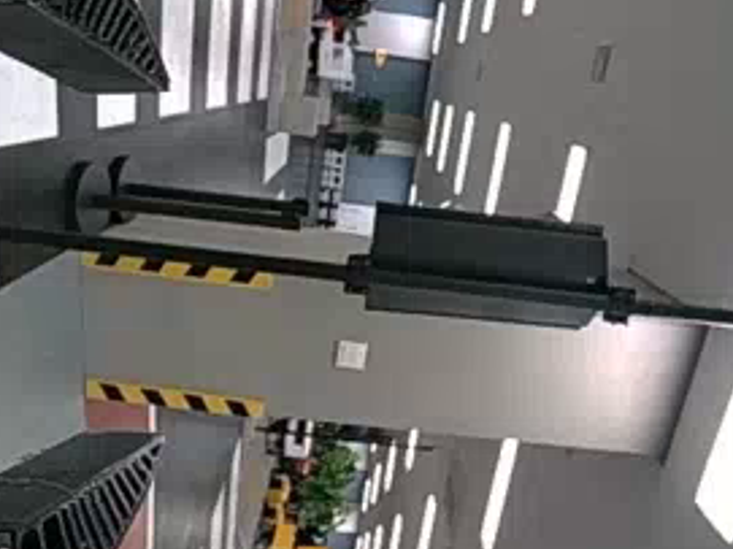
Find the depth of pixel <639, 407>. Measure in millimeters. around 2587 millimeters
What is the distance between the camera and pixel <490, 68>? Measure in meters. around 7.350 meters
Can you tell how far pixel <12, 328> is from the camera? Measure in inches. around 77.4 inches
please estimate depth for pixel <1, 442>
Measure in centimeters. around 200.7 centimeters
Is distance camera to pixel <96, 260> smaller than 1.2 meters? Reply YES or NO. NO
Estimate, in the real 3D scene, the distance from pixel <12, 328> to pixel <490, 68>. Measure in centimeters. around 666.9 centimeters
